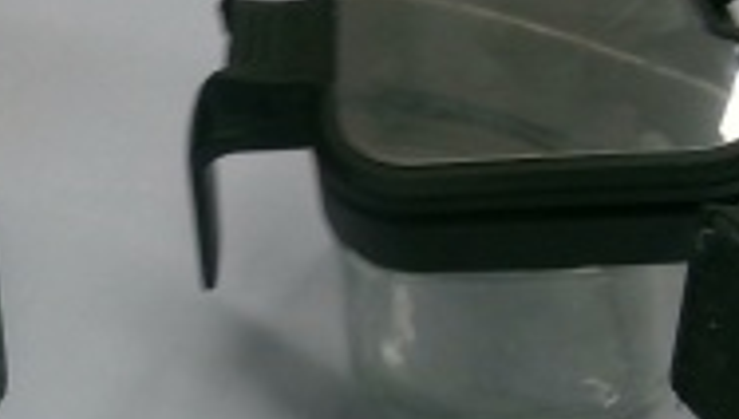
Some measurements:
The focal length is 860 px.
What distance is point <630, 239> from the camera at (millimeters)? Just the number.
=> 136
what is distance between point <298, 9> and point <495, 369>
Give it in millimeters. Just the number.
=> 94
How far into the scene is point <578, 104>, counting from the camera (millimeters)? Just the number.
=> 138
how far away is point <495, 369> from the camera in this shot
Give it in millimeters. Just the number.
=> 198
distance camera point <448, 262>
Give it in millimeters. Just the number.
=> 137
Give the depth of point <590, 104> relative to the camera. Give it in millimeters. Just the number.
=> 138
